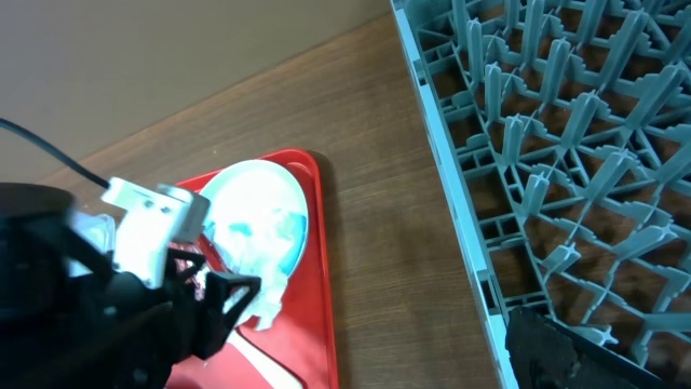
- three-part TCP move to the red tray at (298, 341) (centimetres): left by 4.7, then down by 22.6, then forward by 20.0
